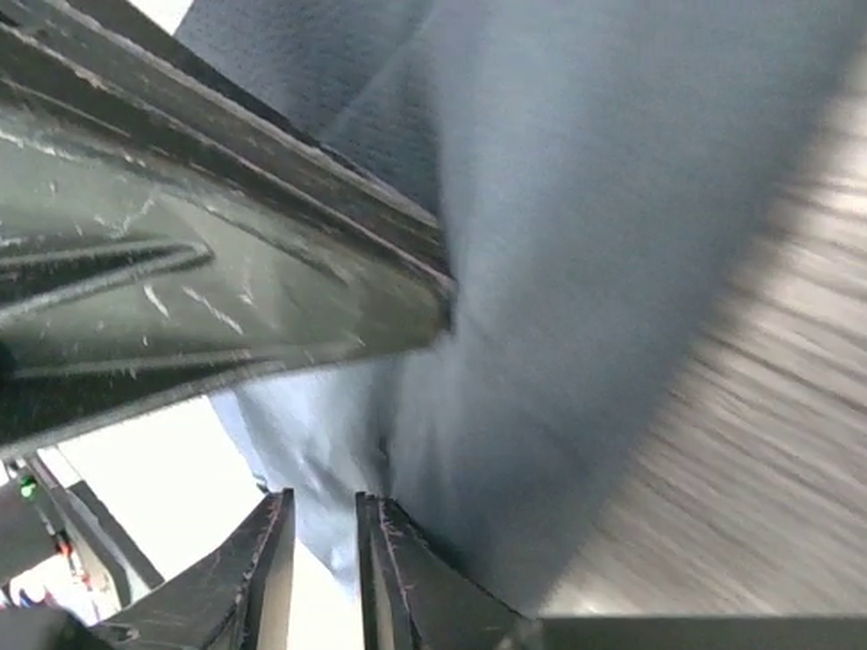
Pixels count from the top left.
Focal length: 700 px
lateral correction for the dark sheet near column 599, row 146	3 centimeters to the right.
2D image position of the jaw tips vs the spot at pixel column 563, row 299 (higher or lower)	Lower.
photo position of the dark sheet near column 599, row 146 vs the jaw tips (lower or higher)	Higher.
